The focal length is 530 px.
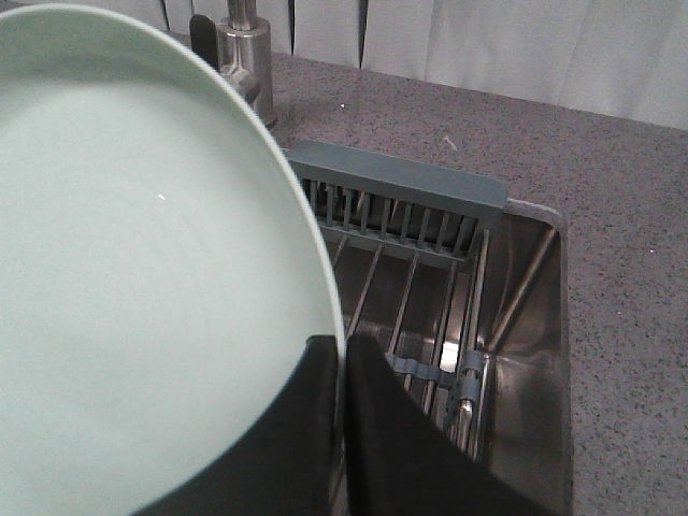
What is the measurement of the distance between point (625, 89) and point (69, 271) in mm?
538

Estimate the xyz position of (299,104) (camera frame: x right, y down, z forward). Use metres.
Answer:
(-0.043, -0.137, 0.536)

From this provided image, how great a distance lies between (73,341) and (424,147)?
38.7 cm

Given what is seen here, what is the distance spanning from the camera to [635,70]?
0.51m

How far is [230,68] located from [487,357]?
0.38m

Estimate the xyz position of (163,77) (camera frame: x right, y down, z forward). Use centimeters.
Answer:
(-4.9, -4.5, 14.7)

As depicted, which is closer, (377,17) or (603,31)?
(603,31)

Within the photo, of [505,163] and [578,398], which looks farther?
[505,163]

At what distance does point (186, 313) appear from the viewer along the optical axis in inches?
5.93

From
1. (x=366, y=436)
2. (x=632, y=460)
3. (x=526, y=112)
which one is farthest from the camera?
(x=526, y=112)

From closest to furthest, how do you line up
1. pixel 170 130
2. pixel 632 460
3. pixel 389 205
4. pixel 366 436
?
pixel 366 436, pixel 170 130, pixel 632 460, pixel 389 205

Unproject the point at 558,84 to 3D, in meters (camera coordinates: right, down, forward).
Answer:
(0.218, -0.158, 0.541)

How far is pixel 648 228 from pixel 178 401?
40.8cm

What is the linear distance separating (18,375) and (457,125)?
0.45m

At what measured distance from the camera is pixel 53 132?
162 millimetres

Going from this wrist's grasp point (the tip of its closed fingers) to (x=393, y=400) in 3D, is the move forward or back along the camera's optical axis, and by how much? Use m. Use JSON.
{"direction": "back", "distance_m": 0.033}

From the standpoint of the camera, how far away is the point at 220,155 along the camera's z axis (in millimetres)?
146

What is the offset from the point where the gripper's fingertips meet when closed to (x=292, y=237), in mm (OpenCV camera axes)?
(-13, -31, 16)

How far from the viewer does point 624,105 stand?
538mm

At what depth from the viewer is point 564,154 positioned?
49.6 cm

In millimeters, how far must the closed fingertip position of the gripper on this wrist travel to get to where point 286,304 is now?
28

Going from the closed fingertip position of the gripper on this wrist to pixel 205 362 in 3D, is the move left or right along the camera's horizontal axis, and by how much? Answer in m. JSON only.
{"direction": "left", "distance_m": 0.038}

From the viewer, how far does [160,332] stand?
0.15m

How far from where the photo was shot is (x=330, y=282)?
0.12m

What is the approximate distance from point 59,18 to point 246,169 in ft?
0.20

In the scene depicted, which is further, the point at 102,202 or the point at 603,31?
the point at 603,31

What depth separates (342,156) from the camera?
47.4 cm
